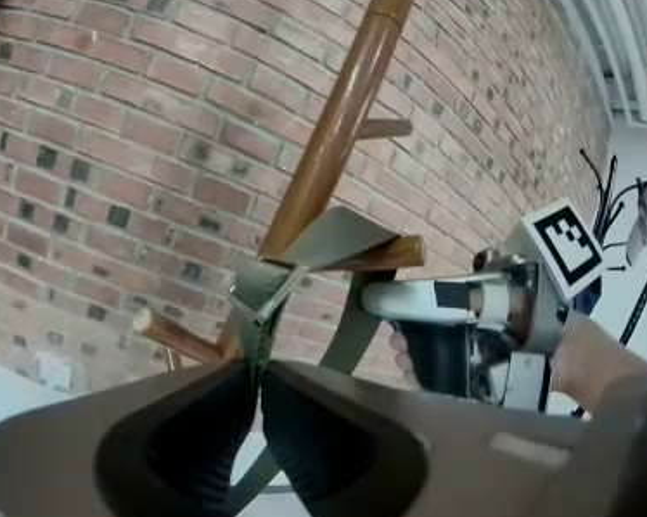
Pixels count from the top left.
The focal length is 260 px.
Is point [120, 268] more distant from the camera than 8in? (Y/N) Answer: Y
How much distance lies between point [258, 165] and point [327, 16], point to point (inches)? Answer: 13.6in
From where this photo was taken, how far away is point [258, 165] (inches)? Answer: 18.4in
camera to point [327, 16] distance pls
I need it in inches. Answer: 16.2in
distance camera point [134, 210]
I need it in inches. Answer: 15.6in
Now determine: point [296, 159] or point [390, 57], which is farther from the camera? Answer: Point [296, 159]
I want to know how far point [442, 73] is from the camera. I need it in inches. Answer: 22.2in
